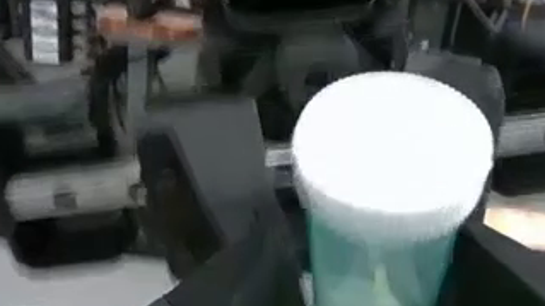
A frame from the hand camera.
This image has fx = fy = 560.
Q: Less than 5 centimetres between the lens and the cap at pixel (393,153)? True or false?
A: False
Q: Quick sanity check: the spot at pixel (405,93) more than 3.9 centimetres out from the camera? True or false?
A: True
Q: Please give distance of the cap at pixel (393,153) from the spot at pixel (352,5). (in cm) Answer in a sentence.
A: Taking depth into account, the cap at pixel (393,153) and the spot at pixel (352,5) are 9 centimetres apart.
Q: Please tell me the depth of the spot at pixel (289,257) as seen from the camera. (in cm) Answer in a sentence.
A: Seen from the camera, the spot at pixel (289,257) lies at a depth of 11 centimetres.
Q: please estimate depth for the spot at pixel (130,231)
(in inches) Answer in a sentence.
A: From the viewpoint of this photo, the spot at pixel (130,231) is 7 inches away.
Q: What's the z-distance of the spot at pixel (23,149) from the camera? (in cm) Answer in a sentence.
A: The range from the camera to the spot at pixel (23,149) is 16 centimetres.
